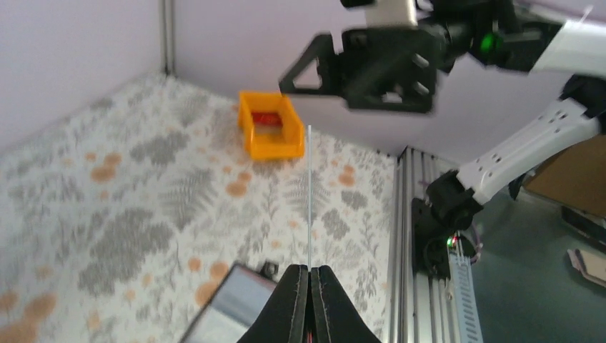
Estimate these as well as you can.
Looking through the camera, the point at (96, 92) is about 69.0 centimeters away.
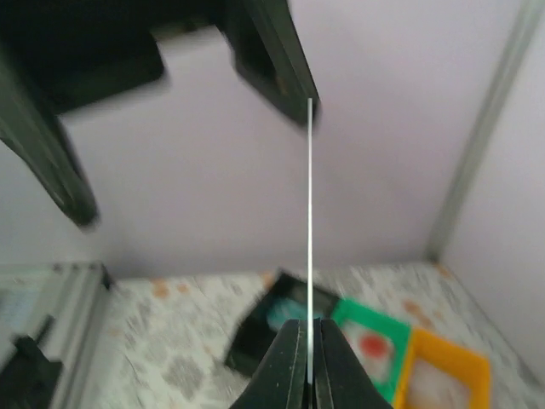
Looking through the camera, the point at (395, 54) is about 59.2 centimeters away.
